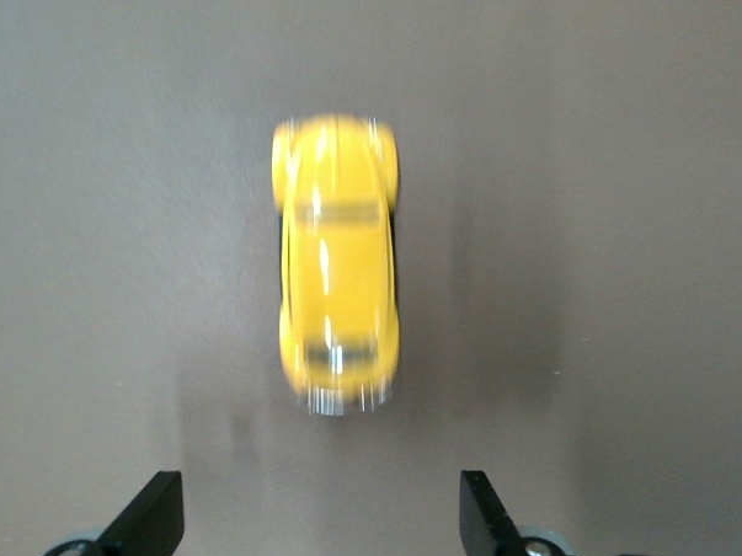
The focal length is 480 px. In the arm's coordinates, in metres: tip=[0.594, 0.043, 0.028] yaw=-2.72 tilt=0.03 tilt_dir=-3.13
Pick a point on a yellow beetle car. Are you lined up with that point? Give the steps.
Yellow beetle car: pixel (337, 265)
Spot straight below the gripper: (325, 440)
Offset right in the image ≈ 0.007 m
Offset up in the image ≈ 0.074 m
Image right, in the arm's axes = (cos(yaw), sin(yaw)) = (cos(-2.72), sin(-2.72)) = (-0.912, -0.409)
Image up, in the arm's axes = (-sin(yaw), cos(yaw)) = (0.409, -0.912)
Move = offset right * image right + offset up * image up = 0.007 * (-0.912, -0.409) + 0.074 * (0.409, -0.912) = (0.024, -0.070) m
Goal = tip + move = (0.594, 0.043) + (0.024, -0.070) = (0.618, -0.027) m
Length of the move = sqrt(0.024^2 + (-0.070)^2) = 0.074 m
Lined up (within 0.02 m)? 0.074 >= 0.02, so no
